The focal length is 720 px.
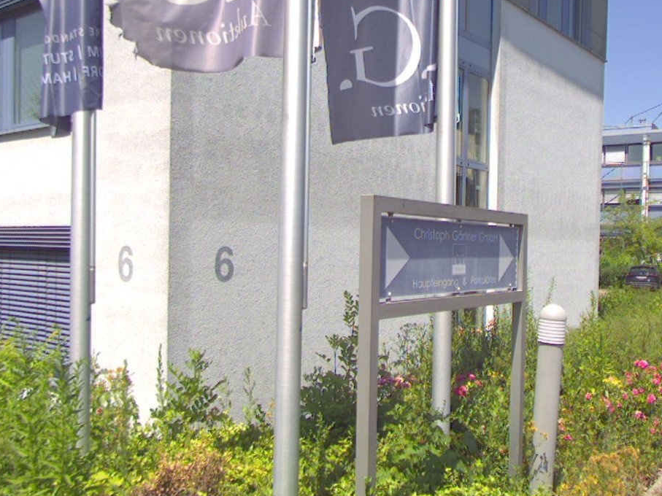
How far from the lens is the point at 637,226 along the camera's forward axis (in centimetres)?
4324

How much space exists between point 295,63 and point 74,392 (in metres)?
7.14

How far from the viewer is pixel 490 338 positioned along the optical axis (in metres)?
7.04

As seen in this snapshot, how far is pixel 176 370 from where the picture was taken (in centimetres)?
558

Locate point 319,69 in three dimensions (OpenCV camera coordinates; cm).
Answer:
(-5, -75, 320)

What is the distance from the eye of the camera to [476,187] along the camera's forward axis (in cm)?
1384

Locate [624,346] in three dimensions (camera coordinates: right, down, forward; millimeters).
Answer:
(2906, 937, 7095)

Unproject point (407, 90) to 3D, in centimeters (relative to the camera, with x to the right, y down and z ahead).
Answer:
(49, -96, 459)

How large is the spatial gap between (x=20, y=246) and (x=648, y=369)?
8016 millimetres

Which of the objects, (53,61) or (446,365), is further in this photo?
(446,365)

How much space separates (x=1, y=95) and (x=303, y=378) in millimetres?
5827

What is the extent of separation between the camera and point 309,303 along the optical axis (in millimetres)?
3170

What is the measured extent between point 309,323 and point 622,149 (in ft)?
177

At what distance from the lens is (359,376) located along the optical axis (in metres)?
10.4

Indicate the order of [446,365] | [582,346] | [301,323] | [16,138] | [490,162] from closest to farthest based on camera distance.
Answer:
[301,323] → [582,346] → [446,365] → [16,138] → [490,162]

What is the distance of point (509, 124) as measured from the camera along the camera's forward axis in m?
13.9

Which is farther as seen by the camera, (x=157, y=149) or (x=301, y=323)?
(x=157, y=149)

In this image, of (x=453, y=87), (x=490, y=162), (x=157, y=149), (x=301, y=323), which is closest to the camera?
(x=301, y=323)

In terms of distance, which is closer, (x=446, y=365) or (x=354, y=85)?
(x=354, y=85)

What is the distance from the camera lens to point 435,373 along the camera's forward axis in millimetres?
7081

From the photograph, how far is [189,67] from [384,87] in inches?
58.3

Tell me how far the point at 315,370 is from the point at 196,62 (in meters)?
6.68

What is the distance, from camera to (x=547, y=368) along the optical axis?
6.41m
